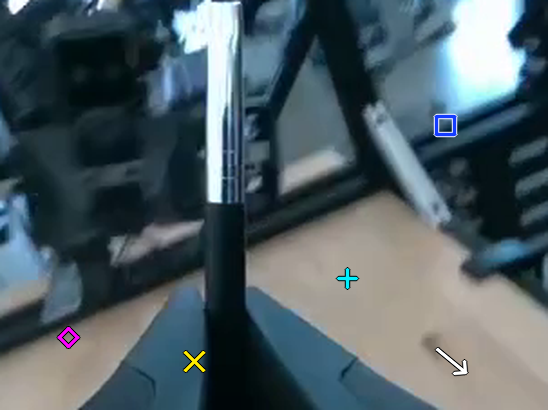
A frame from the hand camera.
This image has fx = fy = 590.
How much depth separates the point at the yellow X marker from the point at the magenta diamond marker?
By about 23.3 inches.
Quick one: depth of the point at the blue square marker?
I'd say 32.0 inches.
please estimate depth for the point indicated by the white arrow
Approximately 18.2 inches.
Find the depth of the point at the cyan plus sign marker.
About 23.9 inches.
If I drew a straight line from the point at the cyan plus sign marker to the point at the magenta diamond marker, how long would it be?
~13.1 inches
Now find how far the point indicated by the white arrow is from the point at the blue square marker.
About 16.7 inches apart.
